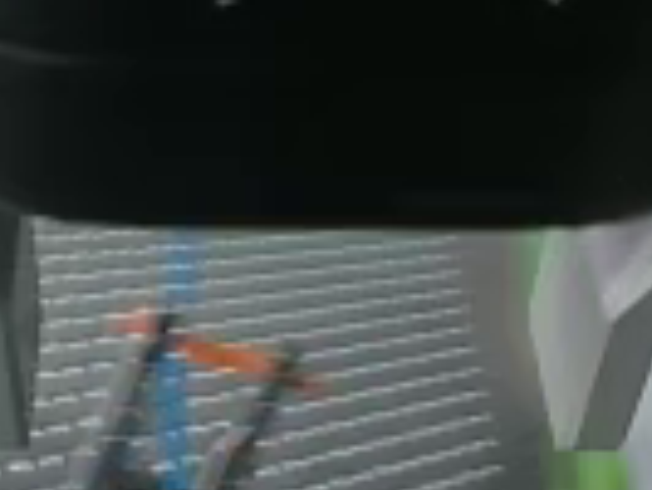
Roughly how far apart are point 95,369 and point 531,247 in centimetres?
36.5

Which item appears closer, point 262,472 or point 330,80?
point 330,80

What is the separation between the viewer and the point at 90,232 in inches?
25.82

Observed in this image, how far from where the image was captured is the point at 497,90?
0.293 ft

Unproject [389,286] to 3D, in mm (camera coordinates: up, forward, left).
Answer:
(-21, 739, -31)

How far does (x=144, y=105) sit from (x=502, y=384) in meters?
0.621

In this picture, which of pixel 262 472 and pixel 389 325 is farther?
pixel 389 325

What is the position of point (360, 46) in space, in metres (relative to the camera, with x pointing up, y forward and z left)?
(0.011, 0.086, -0.002)

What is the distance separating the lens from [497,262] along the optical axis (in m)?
0.822

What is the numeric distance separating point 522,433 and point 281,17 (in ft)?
1.950

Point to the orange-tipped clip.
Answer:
[247,365]

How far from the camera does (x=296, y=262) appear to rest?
71.8 centimetres

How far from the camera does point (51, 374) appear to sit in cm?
54.5

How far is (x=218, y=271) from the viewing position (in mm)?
677

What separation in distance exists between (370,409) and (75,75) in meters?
0.545

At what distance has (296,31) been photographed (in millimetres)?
85

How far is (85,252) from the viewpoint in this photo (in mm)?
638
